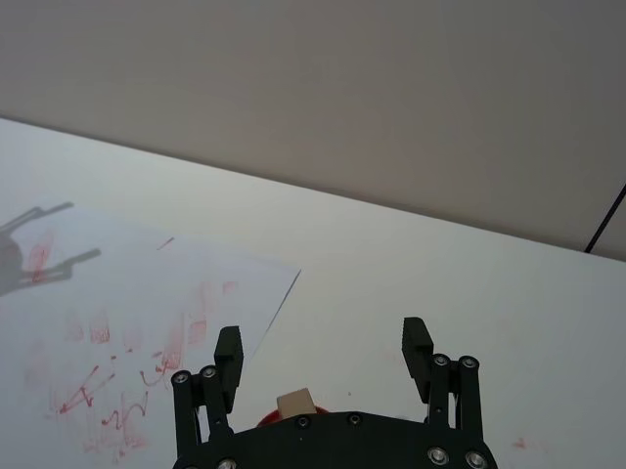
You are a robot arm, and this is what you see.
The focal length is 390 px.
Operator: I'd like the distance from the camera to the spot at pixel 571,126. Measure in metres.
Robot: 0.301 m from the camera.
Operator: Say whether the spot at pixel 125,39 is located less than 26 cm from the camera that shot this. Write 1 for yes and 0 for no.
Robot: 0
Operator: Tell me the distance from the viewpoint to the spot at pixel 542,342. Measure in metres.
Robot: About 0.287 m from the camera.
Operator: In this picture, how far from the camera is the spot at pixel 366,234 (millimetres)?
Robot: Roughly 361 mm.
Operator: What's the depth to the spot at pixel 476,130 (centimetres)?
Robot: It's about 32.8 cm away.
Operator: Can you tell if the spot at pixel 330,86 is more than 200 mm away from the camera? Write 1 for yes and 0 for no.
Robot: 1
